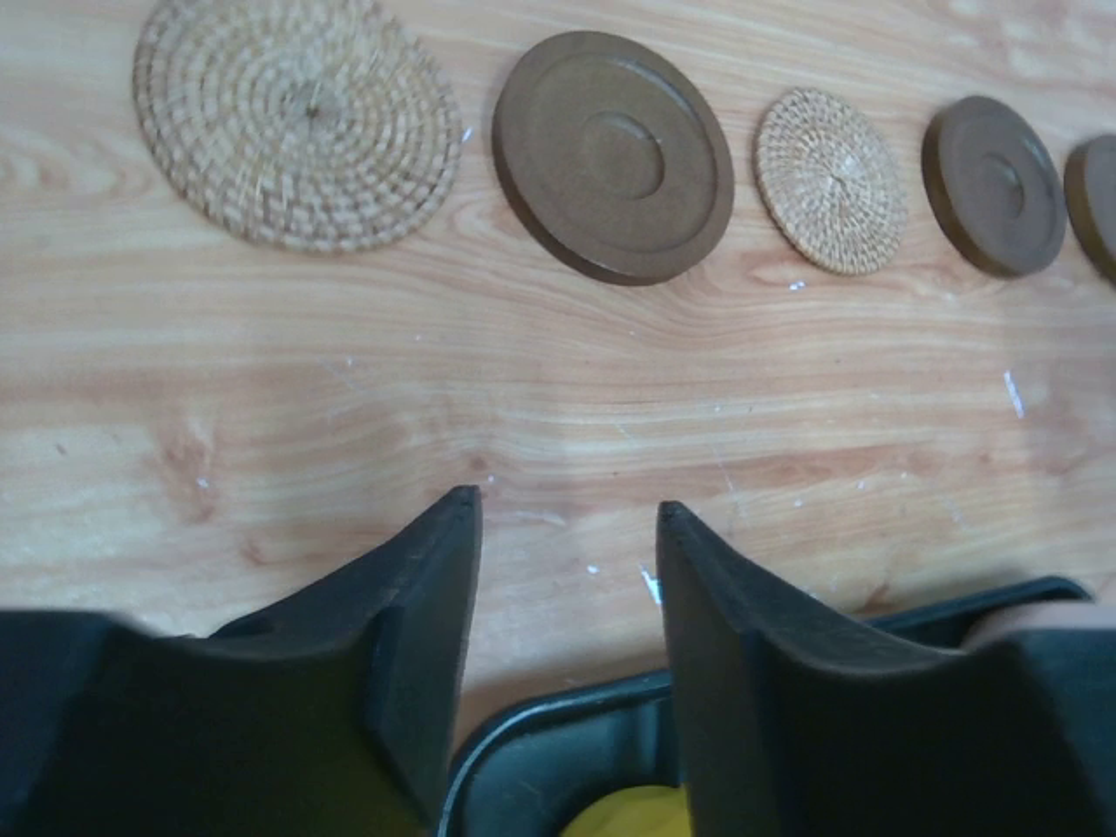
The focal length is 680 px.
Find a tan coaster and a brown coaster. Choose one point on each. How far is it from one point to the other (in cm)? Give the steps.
Tan coaster: pixel (300, 121), depth ≈ 23.4 cm
Brown coaster: pixel (614, 164), depth ≈ 28.4 cm
Offset in the image plane ≈ 11.2 cm
Depth offset = 28.4 - 23.4 = 5.0 cm
Distance = √(offset in the image plane² + depth offset²) = √(11.2² + 5.0²) = 12.3 cm
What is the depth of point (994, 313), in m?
0.380
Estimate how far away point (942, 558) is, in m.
0.329
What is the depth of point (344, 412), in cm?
22.8
